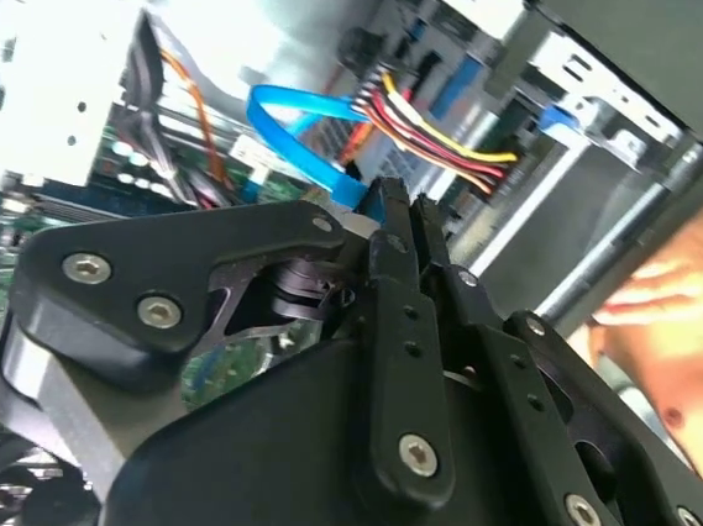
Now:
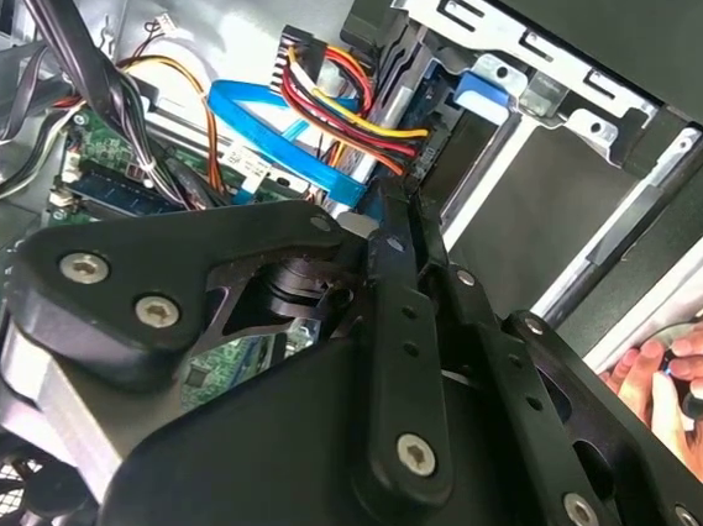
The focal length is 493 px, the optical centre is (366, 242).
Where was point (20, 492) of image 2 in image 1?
[11, 520]
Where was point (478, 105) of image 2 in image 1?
[561, 134]
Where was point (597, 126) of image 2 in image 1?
[632, 143]
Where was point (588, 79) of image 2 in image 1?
[647, 115]
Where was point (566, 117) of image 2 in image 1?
[609, 135]
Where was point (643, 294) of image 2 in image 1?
[645, 265]
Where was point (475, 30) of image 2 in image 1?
[582, 80]
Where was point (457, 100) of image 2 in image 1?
[544, 130]
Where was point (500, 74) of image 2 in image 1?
[578, 108]
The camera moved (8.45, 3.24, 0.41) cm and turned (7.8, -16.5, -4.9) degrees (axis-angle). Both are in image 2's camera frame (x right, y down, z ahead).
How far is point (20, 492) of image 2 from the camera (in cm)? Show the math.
In image 1: (11, 520)
Lens distortion: small
With the camera's turn undone = (11, 520) rotated by (-7.8, 16.5, 4.9) degrees = (154, 539)
Parallax in x = 154 − 20 = 134 px
Pixels from centre = 154 − 366 = -212 px
Depth = (focal length × move right − pixels from centre × move ahead) ÷ parallax = (493 × 8.45 − (-212) × 0.41) ÷ 134 = (4165.85 − (-86.92)) ÷ 134 = 4252.77 ÷ 134 = 31.7 cm
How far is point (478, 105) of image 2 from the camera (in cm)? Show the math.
In image 1: (561, 134)
Lens distortion: small
With the camera's turn undone = (561, 134) rotated by (-7.8, 16.5, 4.9) degrees = (753, 216)
Parallax in x = 753 − 478 = 275 px
Pixels from centre = 753 − 366 = 387 px
Depth = (focal length × move right − pixels from centre × move ahead) ÷ parallax = (493 × 8.45 − 387 × 0.41) ÷ 275 = (4165.85 − 158.67) ÷ 275 = 4007.18 ÷ 275 = 14.6 cm
